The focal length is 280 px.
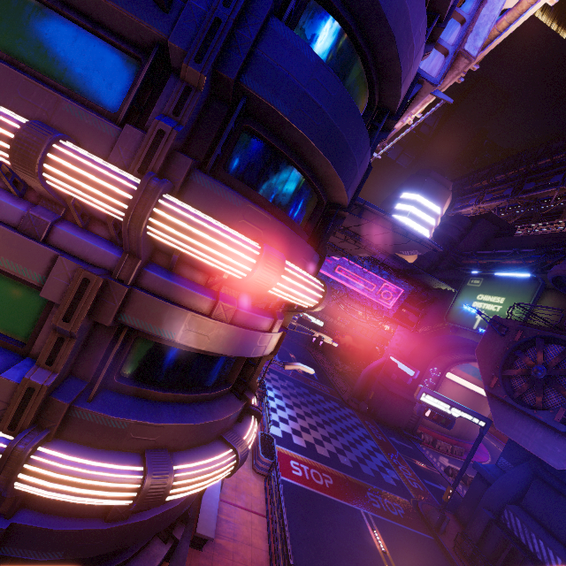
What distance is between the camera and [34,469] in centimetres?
450

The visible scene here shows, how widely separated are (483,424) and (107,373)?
813 inches

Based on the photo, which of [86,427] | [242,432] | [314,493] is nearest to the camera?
[86,427]

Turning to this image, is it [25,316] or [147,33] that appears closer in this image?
[147,33]

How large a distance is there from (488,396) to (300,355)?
29.4 meters

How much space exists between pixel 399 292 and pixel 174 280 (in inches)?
1167

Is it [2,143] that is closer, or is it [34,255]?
[2,143]

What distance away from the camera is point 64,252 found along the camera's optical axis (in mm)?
4988

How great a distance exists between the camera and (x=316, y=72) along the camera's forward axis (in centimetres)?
534

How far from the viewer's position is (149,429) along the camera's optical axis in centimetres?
556

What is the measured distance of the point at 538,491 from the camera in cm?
1484

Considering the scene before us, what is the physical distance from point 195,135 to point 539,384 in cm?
1804

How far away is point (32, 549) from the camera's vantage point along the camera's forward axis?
5.19 m

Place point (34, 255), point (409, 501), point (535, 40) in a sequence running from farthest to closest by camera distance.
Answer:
point (535, 40) → point (409, 501) → point (34, 255)

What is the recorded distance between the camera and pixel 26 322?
548 cm

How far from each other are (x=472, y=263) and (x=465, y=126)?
60664 mm

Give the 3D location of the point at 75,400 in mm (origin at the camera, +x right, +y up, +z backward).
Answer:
(-3750, -2119, -5117)

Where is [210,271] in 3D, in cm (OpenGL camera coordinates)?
(-142, 22, -551)

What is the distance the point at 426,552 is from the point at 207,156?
21020 millimetres

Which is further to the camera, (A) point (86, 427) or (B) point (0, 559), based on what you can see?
(B) point (0, 559)

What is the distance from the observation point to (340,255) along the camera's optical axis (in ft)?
69.4

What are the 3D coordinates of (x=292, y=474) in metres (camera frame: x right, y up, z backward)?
(0.51, -10.47, -15.48)

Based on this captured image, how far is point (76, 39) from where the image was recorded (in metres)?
5.22
